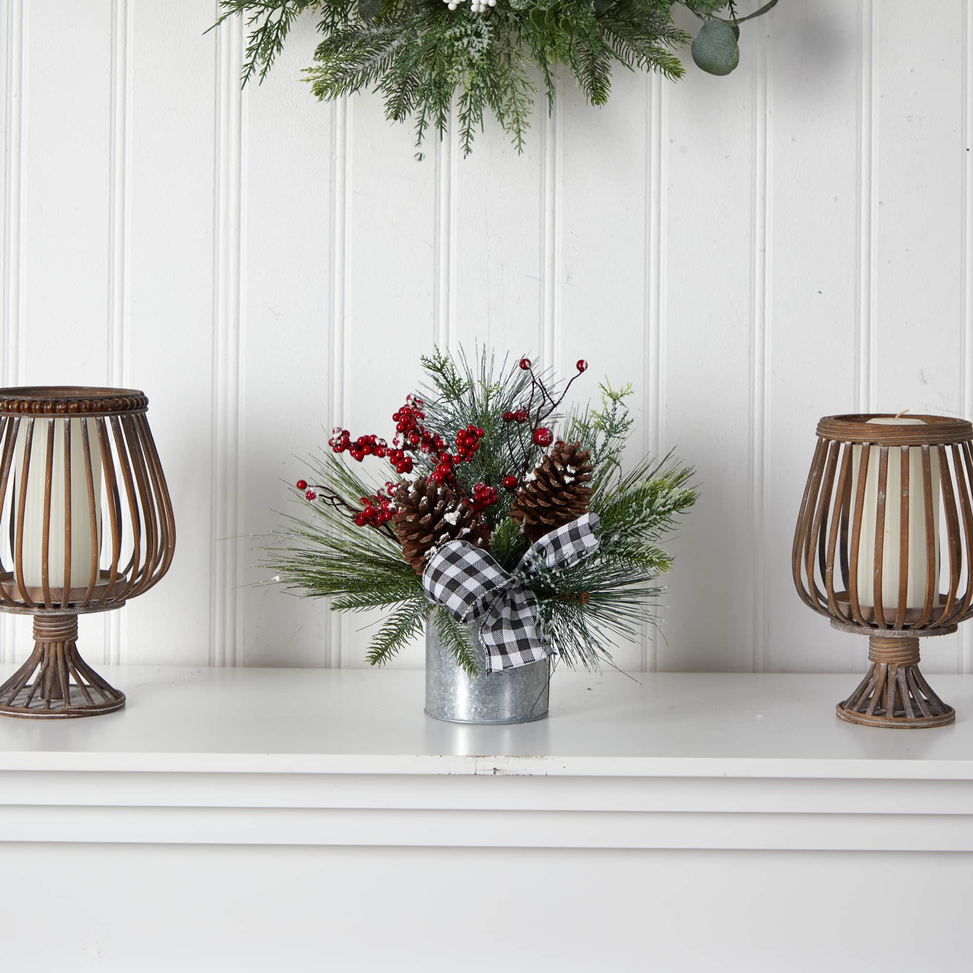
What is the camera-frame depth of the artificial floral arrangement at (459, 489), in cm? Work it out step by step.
Edges: (297, 497), (697, 497)
Actual span parallel to the image plane ≈ 32.2 cm
Apparent span = 697 - 297 = 400 px
Focal length ≈ 2950 px
Distance = focal length × actual span / apparent span = 2950 × 32.2 / 400 = 237.5 cm
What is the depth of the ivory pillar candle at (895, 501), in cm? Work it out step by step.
Edges: (895, 417), (895, 608)
Actual span parallel to the image plane ≈ 15.4 cm
Apparent span = 608 - 417 = 191 px
Distance = focal length × actual span / apparent span = 2950 × 15.4 / 191 = 237.9 cm
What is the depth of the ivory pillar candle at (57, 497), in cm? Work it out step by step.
Edges: (57, 419), (57, 587)
Actual span parallel to the image plane ≈ 13.7 cm
Apparent span = 587 - 419 = 168 px
Distance = focal length × actual span / apparent span = 2950 × 13.7 / 168 = 240.6 cm
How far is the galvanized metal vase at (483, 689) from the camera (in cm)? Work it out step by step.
Edges: (425, 671), (550, 671)
Actual span parallel to the image plane ≈ 10.2 cm
Apparent span = 550 - 425 = 125 px
Distance = focal length × actual span / apparent span = 2950 × 10.2 / 125 = 240.7 cm
